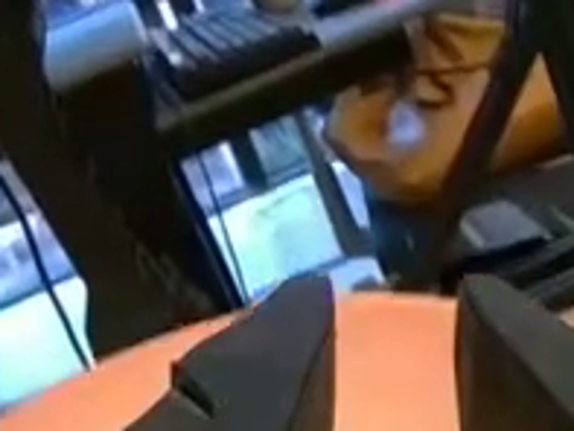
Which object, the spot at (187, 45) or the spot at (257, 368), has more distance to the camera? the spot at (187, 45)
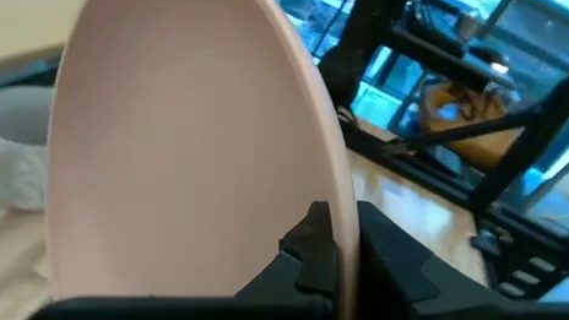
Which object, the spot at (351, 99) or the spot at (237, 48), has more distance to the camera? the spot at (351, 99)
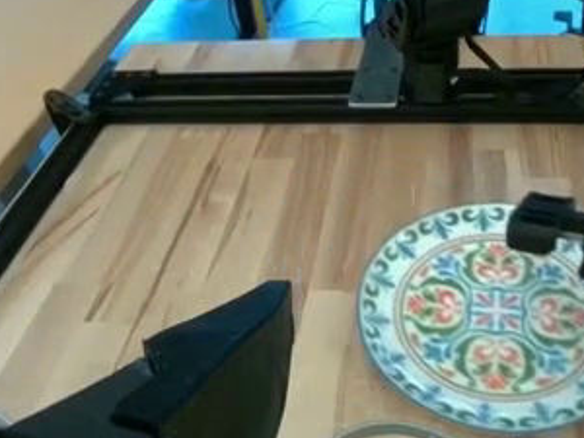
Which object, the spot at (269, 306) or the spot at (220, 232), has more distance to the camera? the spot at (220, 232)
